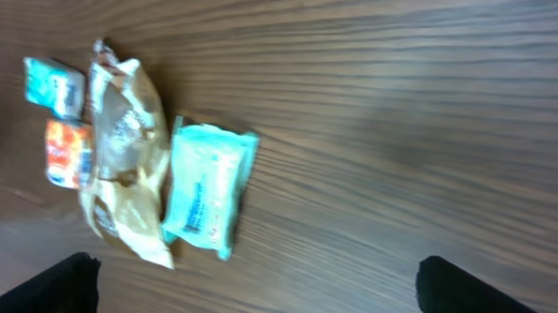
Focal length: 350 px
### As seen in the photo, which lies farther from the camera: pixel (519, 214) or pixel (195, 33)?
pixel (195, 33)

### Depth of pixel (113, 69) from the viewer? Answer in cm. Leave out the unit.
30.9

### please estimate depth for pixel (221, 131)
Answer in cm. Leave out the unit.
29.7

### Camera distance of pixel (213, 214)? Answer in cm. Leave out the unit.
30.3

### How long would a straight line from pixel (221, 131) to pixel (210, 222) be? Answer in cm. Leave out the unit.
8.0

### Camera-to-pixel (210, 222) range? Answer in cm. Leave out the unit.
30.4

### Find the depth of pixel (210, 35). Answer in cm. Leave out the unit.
30.1

